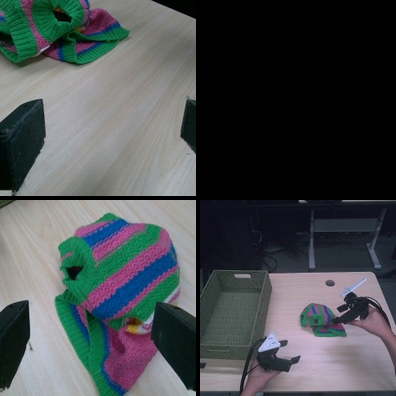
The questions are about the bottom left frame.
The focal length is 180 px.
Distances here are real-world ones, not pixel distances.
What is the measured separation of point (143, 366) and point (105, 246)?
0.117 metres

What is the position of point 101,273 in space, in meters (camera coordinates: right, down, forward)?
(0.003, -0.021, 0.154)

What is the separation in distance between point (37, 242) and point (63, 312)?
12.2 centimetres

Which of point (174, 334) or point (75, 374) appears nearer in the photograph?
point (174, 334)

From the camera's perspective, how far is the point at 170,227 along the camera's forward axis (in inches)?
9.65

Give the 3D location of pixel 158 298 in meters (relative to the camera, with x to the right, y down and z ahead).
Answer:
(0.053, 0.000, 0.166)

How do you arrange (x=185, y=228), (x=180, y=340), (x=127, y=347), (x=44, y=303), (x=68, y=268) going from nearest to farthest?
(x=180, y=340)
(x=127, y=347)
(x=68, y=268)
(x=44, y=303)
(x=185, y=228)

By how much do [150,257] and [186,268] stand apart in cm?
7.8

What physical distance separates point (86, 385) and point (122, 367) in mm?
49

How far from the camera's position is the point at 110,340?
0.193m

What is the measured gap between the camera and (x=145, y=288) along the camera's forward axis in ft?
0.539

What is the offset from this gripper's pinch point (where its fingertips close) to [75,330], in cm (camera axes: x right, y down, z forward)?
(-1.9, 3.0, 9.1)

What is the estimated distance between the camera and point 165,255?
17.3 centimetres

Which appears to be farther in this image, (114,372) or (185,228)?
(185,228)

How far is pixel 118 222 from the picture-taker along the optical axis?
6.98 inches

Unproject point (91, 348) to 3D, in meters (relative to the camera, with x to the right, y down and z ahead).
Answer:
(-0.007, 0.054, 0.191)

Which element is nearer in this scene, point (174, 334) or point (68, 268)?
point (174, 334)

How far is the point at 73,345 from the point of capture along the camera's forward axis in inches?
7.83

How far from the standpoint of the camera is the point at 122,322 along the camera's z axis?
0.570 feet

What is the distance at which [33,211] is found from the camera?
0.919 ft

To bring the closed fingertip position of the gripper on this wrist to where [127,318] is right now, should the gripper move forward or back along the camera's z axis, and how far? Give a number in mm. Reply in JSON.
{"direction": "forward", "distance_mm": 56}

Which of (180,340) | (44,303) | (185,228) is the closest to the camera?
(180,340)

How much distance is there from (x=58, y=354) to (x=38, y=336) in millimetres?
33

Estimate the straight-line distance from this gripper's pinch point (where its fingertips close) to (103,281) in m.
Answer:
0.049

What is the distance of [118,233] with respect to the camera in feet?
0.564

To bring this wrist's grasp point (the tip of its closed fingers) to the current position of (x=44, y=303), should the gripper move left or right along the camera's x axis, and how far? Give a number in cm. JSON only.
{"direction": "left", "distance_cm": 6.2}

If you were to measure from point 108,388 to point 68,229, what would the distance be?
21.5 cm
